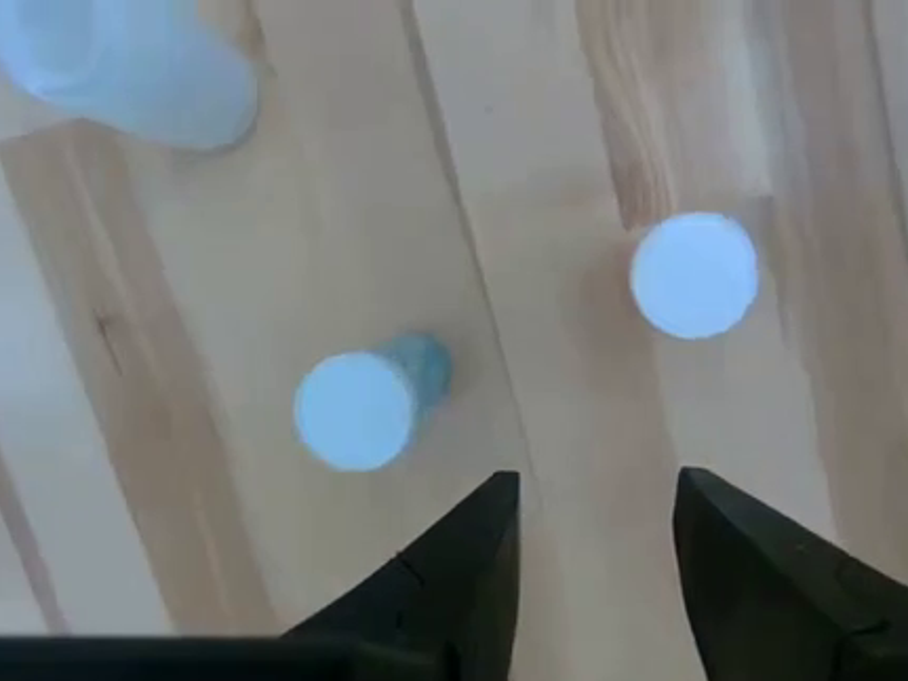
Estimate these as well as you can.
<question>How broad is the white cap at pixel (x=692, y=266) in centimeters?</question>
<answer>2.6 centimeters.</answer>
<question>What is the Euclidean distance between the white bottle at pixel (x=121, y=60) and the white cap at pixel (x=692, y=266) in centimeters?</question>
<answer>13.1 centimeters.</answer>
